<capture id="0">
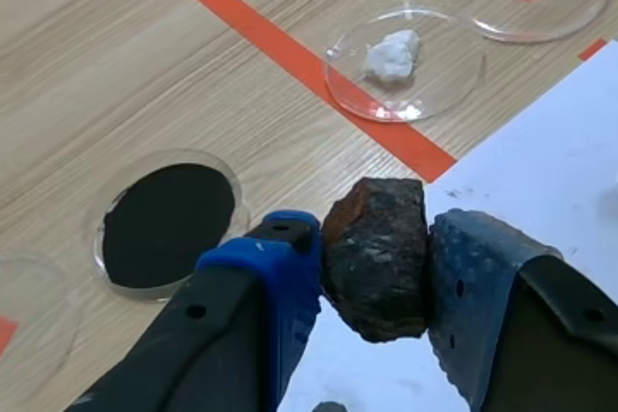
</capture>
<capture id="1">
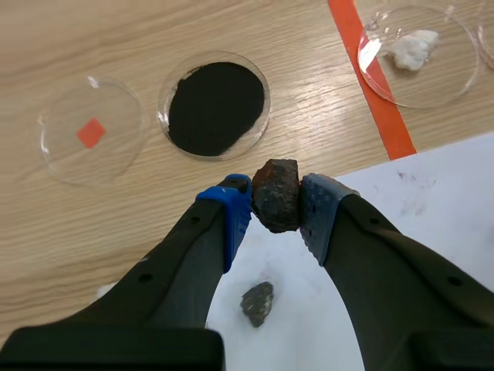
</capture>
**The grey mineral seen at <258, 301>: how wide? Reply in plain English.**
Somewhere near 2.2 cm.

